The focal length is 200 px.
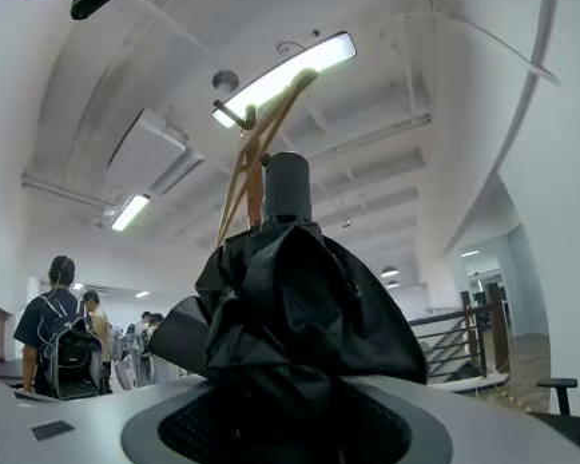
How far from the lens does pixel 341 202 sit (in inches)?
152.43

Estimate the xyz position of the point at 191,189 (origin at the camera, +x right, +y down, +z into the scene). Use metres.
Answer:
(-1.505, -0.692, 2.976)

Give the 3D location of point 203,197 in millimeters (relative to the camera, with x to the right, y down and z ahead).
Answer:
(-1392, -591, 3178)

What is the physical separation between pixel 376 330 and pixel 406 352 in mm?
22

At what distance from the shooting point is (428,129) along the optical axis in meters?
2.394

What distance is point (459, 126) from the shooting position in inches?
63.18

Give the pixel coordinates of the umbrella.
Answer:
(286, 313)

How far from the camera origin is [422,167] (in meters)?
3.084

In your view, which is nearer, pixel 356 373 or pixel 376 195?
pixel 356 373

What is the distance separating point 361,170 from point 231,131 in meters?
2.141

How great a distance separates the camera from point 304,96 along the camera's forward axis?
2030 millimetres

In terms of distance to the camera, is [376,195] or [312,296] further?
[376,195]

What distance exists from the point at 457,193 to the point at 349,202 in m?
2.031

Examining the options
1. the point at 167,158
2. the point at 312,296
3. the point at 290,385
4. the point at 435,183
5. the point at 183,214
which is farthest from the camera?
the point at 183,214

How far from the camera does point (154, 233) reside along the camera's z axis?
3773mm

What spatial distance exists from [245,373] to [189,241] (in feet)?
15.251

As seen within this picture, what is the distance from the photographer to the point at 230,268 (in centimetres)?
10.1

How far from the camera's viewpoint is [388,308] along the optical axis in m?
0.095
